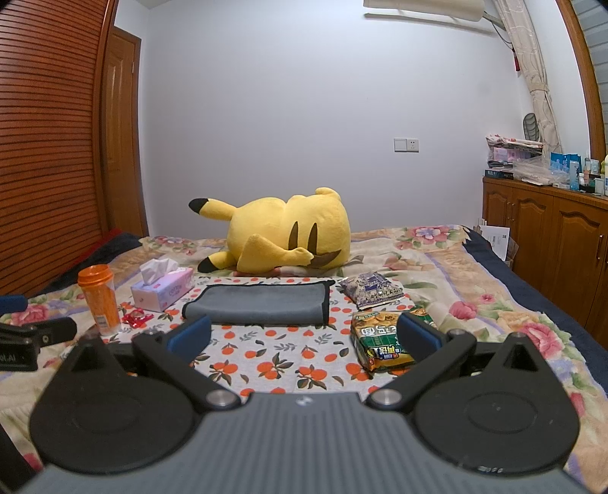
Camera-to-point at (106, 269) range, in metres? Round it. Reply in plain English.

The scene depth at the point at (106, 269) is 0.5 meters.

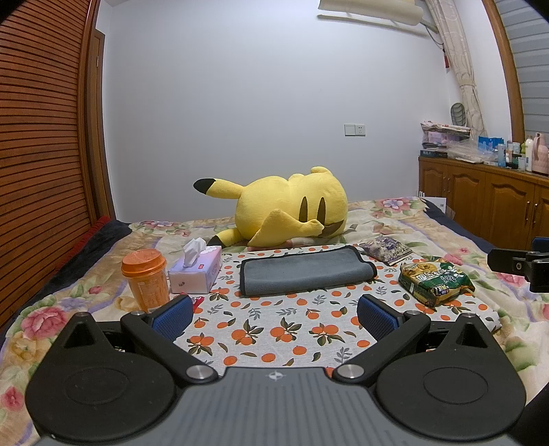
Camera-to-point at (340, 205) range, in metres? Round it. Reply in plain English.

The scene depth at the point at (340, 205) is 0.8 meters.

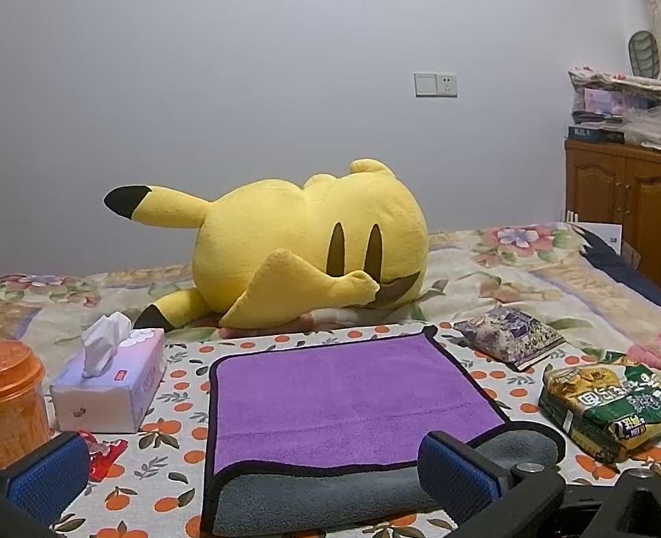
Camera-to-point at (606, 135) range, in metres? Round it. Reply in plain English.

The scene depth at the point at (606, 135) is 1.7 meters.

